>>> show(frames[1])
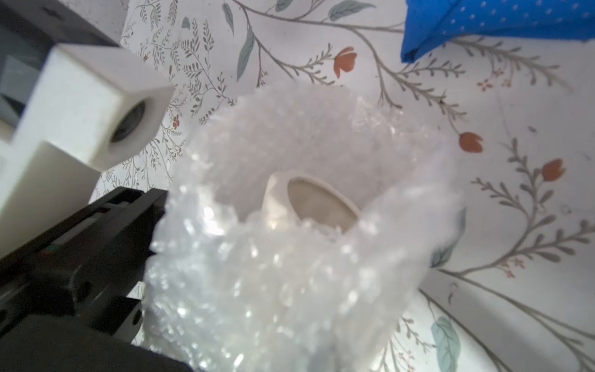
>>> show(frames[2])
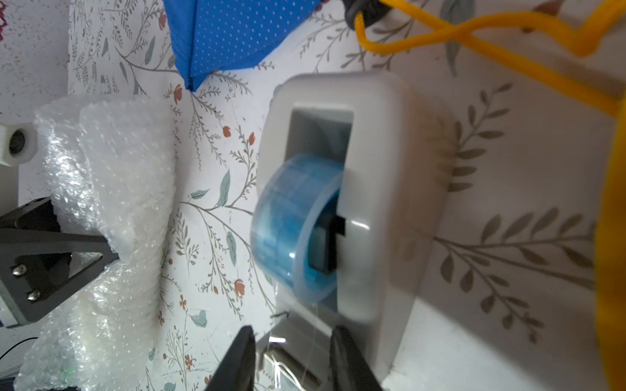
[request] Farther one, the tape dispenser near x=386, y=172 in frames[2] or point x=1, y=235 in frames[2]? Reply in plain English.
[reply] Probably point x=1, y=235 in frames[2].
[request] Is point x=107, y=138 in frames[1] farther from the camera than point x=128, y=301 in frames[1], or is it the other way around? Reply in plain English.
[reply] That would be point x=128, y=301 in frames[1].
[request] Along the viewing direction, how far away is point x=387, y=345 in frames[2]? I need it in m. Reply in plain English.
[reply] Its depth is about 0.099 meters.
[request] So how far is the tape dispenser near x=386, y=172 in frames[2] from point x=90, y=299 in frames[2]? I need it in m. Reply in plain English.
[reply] It's about 0.261 meters.
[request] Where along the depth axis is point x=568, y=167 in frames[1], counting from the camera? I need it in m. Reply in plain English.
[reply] 0.082 meters or so.
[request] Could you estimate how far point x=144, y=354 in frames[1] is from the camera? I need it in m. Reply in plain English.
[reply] Approximately 0.090 meters.
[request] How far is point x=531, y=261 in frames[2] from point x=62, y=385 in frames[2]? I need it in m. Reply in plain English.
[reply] approx 0.328 meters
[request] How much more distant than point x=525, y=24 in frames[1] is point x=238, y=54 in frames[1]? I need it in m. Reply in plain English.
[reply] That's about 0.136 meters.
